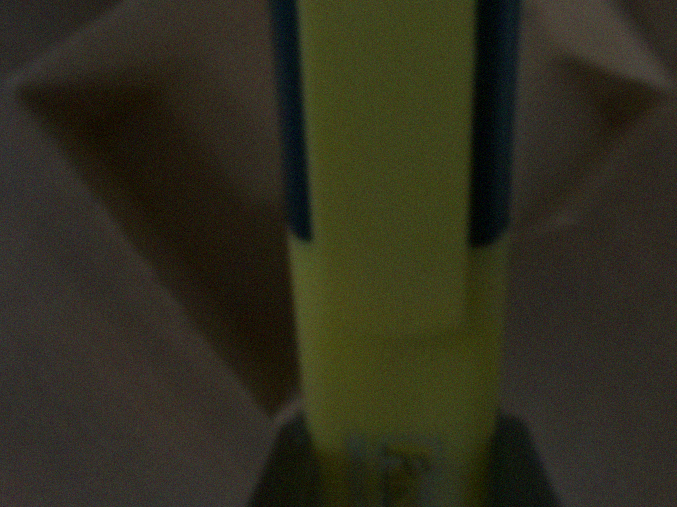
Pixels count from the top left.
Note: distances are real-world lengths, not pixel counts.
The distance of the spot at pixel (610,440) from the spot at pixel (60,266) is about 35.0cm.
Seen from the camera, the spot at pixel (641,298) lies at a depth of 40.8cm.
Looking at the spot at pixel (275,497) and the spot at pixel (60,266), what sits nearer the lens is the spot at pixel (275,497).
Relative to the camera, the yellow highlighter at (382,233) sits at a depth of 7.1cm.
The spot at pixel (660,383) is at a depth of 40.8cm.
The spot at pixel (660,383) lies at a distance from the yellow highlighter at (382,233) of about 40.2cm.
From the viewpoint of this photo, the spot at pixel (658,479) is 40.9cm away.
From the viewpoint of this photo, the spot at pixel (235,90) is 40.2cm away.
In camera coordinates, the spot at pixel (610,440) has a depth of 40.8cm.
